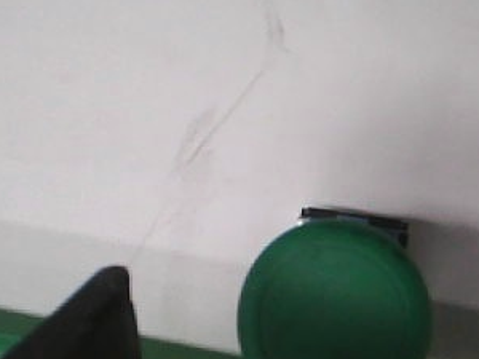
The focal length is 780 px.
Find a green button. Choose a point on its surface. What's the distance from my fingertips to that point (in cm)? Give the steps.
Where the fingertips would meet: pixel (339, 318), depth ≈ 11.7 cm
Green button: pixel (332, 303), depth ≈ 15.5 cm
Ahead = object depth - fingertip depth = 15.5 - 11.7 = 3.8 cm
Right of the fingertips ≈ 0.0 cm
Down from the fingertips ≈ 0.8 cm
Distance = √(ahead² + right² + down²) = √(3.8² + 0.0² + 0.8²) = 3.9 cm
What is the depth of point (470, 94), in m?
0.235
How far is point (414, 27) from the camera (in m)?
0.238
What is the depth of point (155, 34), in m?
0.243
